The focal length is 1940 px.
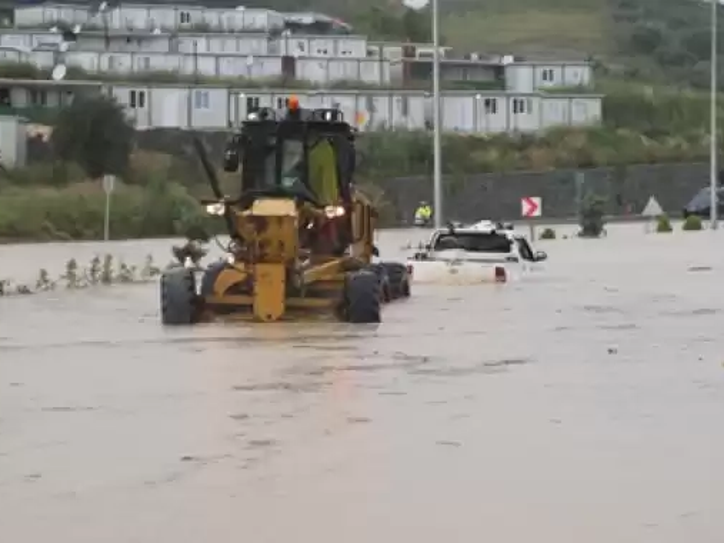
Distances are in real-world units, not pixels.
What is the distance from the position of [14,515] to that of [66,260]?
4015 centimetres

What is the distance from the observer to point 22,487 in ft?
40.5

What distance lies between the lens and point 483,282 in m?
35.2

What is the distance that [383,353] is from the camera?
2187 cm

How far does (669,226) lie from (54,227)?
2190 cm

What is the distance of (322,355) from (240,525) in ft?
34.4

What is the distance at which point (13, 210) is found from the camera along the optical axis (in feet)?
227

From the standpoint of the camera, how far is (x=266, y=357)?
2117 cm

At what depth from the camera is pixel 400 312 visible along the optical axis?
29452mm

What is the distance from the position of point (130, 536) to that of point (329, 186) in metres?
17.1

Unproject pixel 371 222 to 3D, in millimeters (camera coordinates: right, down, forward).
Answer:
(162, -797, 31468)

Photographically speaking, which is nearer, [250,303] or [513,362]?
[513,362]

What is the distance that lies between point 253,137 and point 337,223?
182cm

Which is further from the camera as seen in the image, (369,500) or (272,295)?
(272,295)

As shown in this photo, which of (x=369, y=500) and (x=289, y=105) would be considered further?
(x=289, y=105)

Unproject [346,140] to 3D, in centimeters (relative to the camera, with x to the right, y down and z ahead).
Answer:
(-22, -184, 2742)

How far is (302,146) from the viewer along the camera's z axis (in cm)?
2713

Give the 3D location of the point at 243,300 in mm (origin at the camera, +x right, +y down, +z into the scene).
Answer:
(-1535, 379, 25192)

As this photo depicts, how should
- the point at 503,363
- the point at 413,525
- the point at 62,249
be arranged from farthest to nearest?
the point at 62,249
the point at 503,363
the point at 413,525

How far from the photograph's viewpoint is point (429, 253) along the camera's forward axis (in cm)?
3575

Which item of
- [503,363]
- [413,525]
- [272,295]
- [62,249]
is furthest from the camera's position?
[62,249]

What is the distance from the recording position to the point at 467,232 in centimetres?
3615

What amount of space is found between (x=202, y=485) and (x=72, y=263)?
2701 cm
